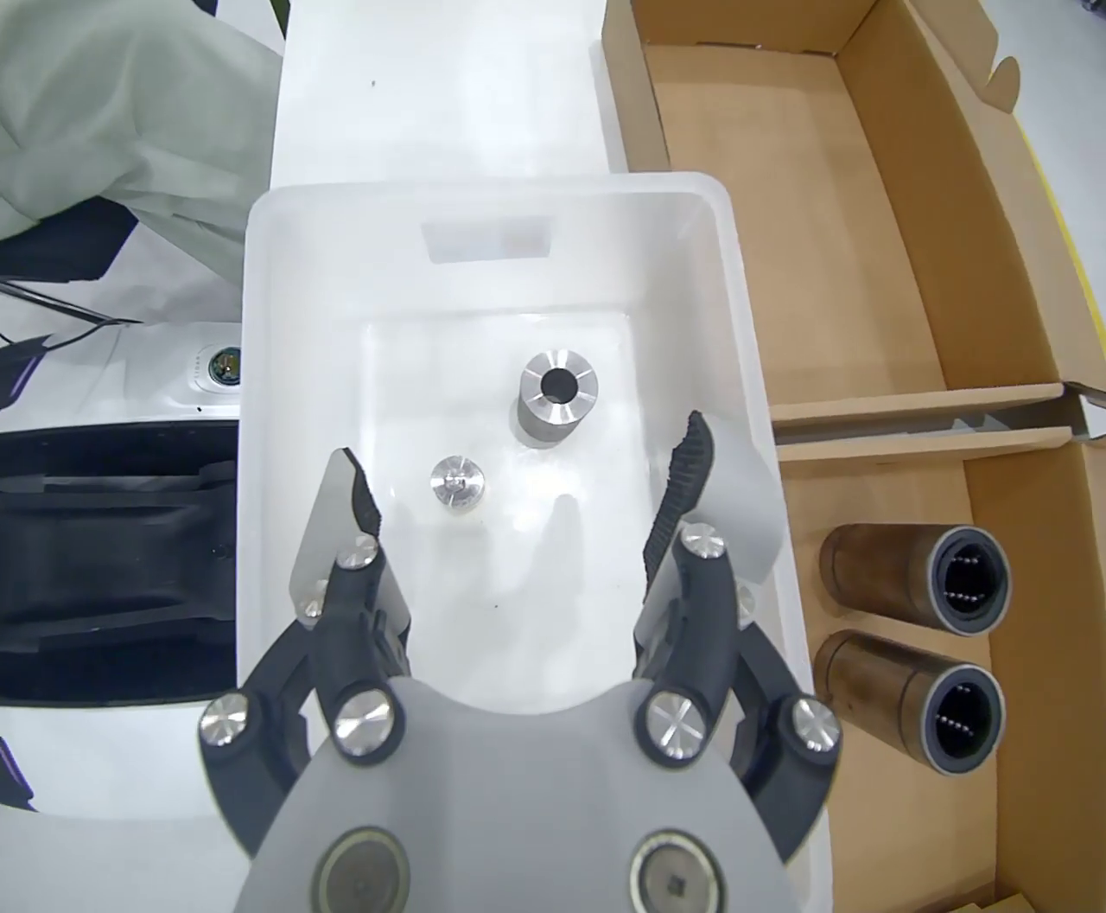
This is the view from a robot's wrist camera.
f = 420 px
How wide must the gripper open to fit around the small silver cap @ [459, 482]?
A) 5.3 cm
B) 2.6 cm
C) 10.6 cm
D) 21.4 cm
B)

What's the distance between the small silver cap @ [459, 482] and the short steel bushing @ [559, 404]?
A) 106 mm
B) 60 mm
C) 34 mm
B)

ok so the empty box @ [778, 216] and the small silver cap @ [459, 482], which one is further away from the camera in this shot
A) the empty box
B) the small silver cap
A)

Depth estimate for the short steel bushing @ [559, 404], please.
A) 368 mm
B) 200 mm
B)

